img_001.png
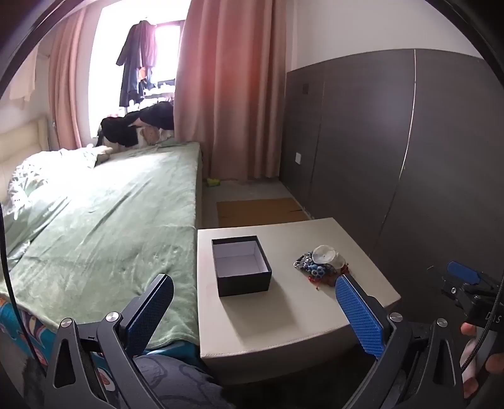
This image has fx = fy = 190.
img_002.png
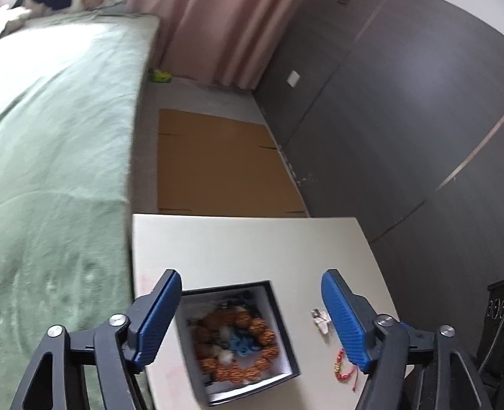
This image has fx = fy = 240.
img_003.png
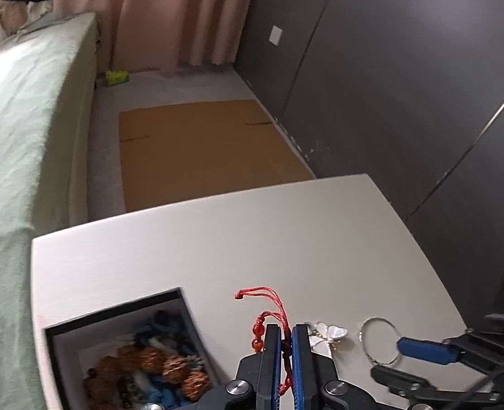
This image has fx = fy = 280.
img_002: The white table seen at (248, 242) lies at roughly 333 mm from the camera.
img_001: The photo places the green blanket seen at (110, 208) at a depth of 598 mm.
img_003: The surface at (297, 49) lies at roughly 1012 mm from the camera.
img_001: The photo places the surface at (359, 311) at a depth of 75 mm.
